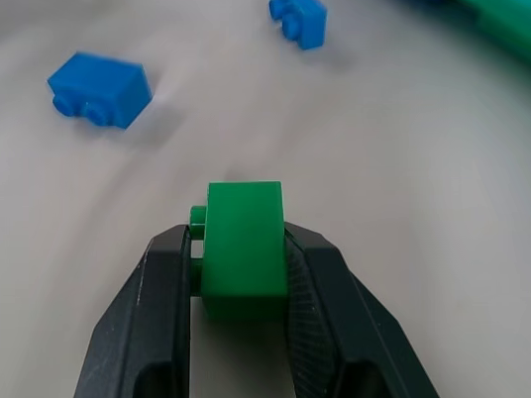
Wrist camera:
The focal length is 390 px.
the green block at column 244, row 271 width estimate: 1.8 centimeters
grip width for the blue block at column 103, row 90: 2.5 centimeters
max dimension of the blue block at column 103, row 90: 3.6 centimeters
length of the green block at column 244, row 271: 3.2 centimeters
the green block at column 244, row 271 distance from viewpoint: 8.3 centimeters
